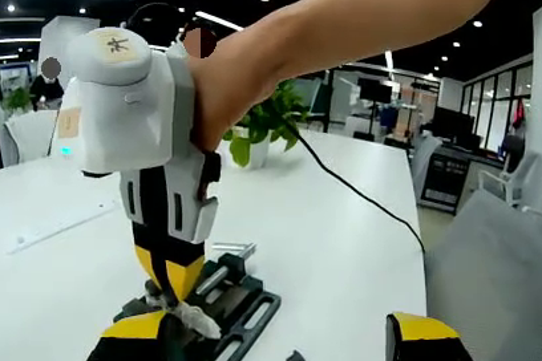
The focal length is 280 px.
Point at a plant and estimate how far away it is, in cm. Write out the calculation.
Location: (262, 121)
Edges: (235, 160), (302, 101)
Size in the image = sqrt((302 - 235)^2 + (160 - 101)^2) = 89 px
Actual size ≈ 26.8 cm
Distance = focal length * actual size / size in the image = 280 * 26.8 / 89 = 84.3 cm
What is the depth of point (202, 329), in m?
0.22
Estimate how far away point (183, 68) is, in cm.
14.5
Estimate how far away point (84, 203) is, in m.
0.50
